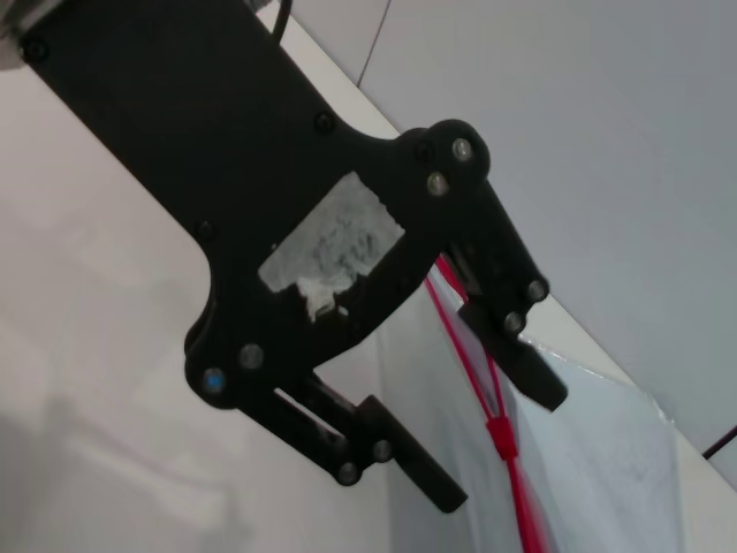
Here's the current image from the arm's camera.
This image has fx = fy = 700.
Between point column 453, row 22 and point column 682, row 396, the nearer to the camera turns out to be point column 682, row 396.
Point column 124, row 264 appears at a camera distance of fifteen inches.
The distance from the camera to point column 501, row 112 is twenty inches.
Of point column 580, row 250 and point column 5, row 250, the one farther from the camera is point column 580, row 250.
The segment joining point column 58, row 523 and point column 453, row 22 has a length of seventeen inches.
